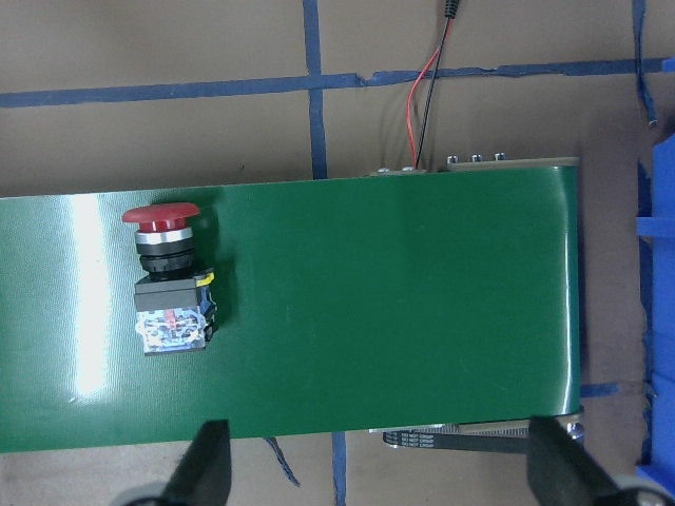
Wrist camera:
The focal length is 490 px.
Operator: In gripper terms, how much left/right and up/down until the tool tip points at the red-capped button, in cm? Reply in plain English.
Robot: The end effector points straight at the red-capped button after shifting 11.0 centimeters to the left and 6.5 centimeters up.
